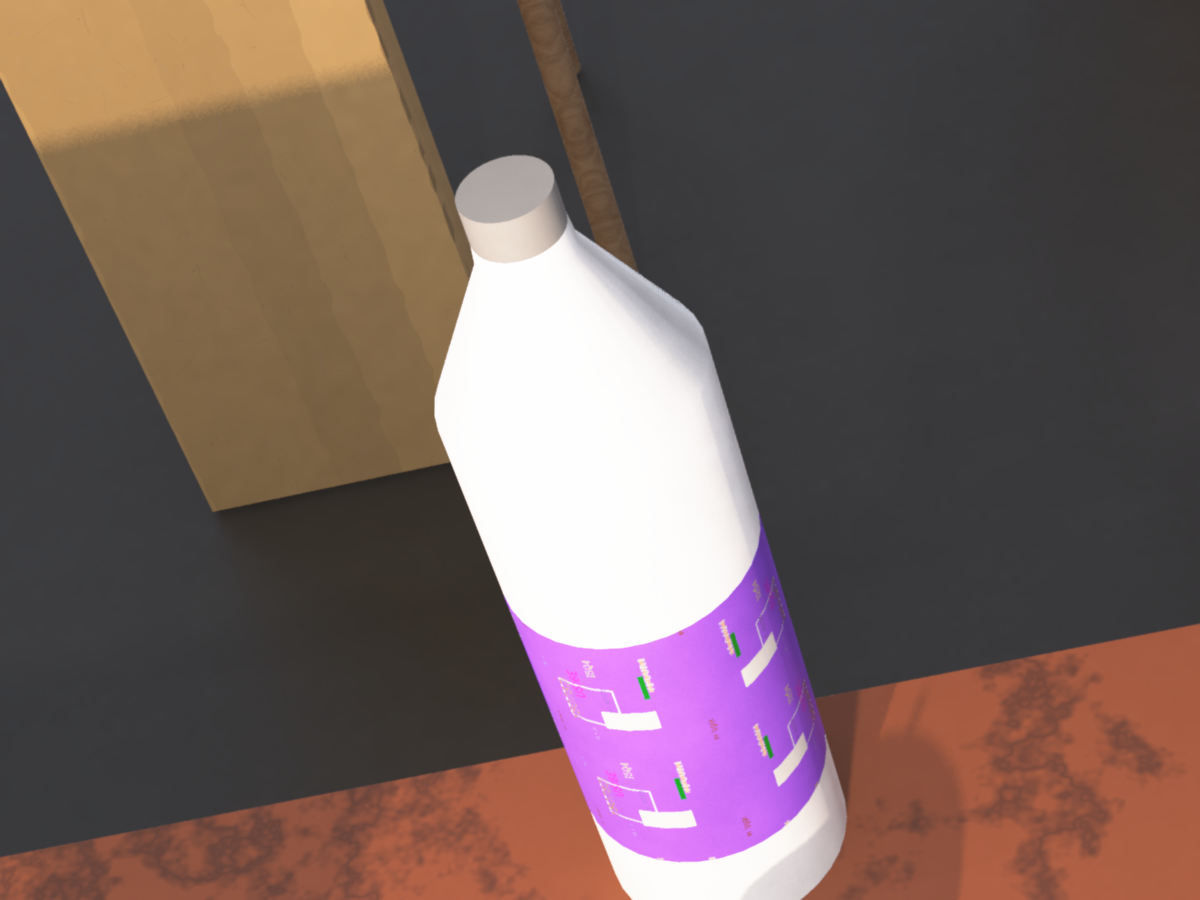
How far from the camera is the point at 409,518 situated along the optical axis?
8.219 ft

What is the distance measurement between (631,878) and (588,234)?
1.718 meters

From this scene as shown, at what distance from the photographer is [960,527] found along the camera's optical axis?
2342 mm

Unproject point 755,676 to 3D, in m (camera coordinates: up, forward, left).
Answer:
(-0.075, 0.957, -0.051)

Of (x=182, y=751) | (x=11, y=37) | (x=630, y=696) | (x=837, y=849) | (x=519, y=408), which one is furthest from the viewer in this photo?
(x=182, y=751)

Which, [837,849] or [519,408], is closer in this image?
[519,408]

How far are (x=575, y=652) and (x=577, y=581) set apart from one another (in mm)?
37

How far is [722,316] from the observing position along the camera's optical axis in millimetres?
2589

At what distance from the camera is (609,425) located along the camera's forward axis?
86.8cm

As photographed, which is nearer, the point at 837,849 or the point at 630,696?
the point at 630,696

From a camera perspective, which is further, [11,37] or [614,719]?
[11,37]

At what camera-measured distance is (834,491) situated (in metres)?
2.404

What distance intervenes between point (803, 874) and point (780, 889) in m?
0.010

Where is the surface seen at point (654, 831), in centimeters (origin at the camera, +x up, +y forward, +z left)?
(-13.1, 99.6, -1.9)

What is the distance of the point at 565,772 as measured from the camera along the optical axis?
109.9cm

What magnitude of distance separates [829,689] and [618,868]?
4.032 feet

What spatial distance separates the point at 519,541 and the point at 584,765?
0.398 ft

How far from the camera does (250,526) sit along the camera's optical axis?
254.7 centimetres

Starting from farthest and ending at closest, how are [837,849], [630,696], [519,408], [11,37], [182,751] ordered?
[182,751], [11,37], [837,849], [630,696], [519,408]

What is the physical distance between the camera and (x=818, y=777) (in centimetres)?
101.4

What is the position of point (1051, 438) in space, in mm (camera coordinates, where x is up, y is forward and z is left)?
(9, 2387, -371)

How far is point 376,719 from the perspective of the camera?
2.350 meters

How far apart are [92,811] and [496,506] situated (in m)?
1.535
